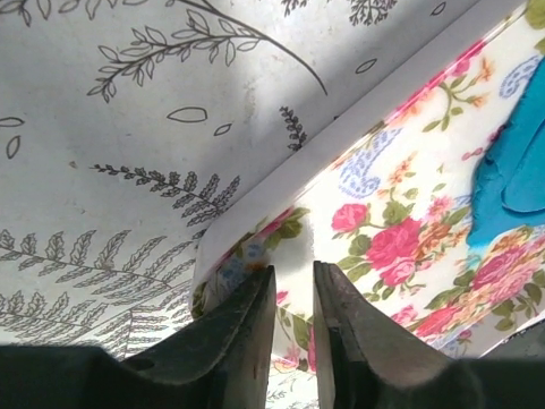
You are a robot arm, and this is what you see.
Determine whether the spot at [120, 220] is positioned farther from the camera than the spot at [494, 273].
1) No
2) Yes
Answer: 1)
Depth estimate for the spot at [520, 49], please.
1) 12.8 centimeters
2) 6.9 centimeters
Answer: 1)
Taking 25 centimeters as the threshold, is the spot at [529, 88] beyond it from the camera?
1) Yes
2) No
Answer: 2)
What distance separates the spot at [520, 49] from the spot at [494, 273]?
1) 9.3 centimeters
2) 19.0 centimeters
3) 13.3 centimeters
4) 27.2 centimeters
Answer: 3)
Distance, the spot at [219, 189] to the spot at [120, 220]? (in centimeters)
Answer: 2.5 centimeters
